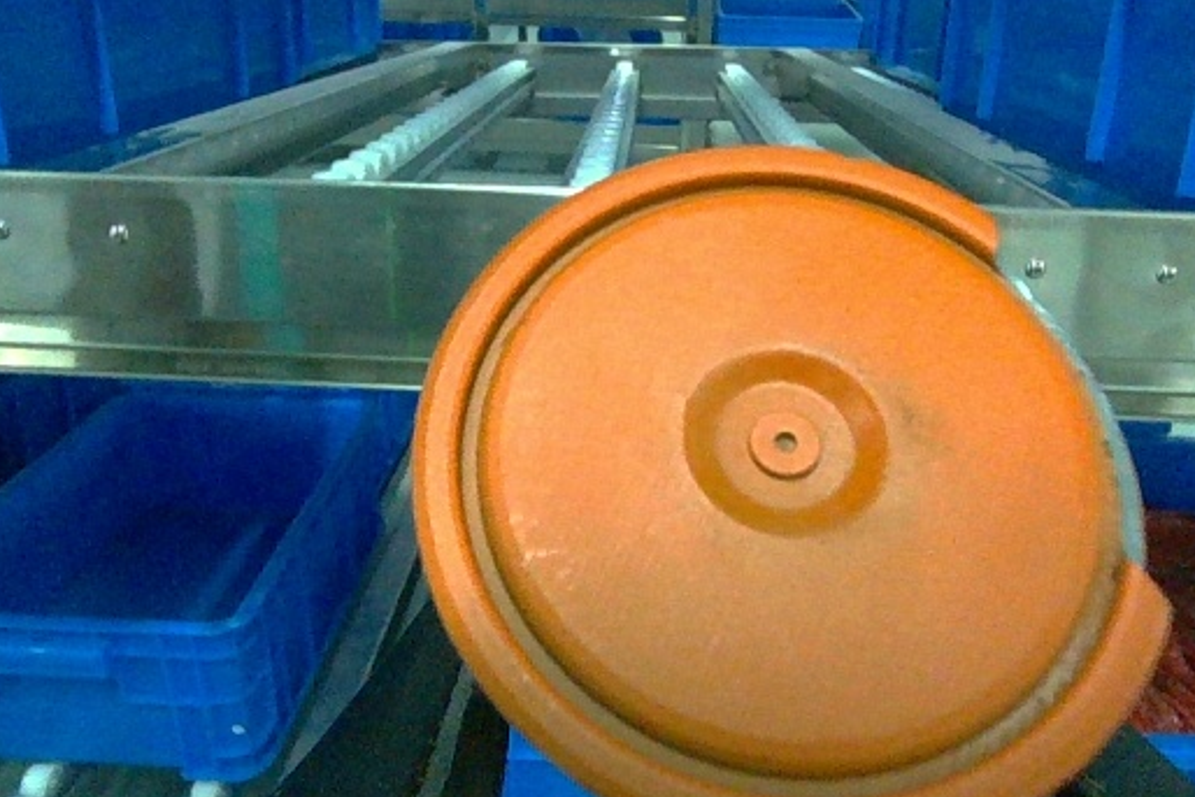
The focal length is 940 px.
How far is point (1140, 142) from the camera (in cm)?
47.3
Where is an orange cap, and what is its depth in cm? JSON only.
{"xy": [766, 498], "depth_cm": 6.5}
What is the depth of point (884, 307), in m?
0.066
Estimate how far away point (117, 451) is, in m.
1.091
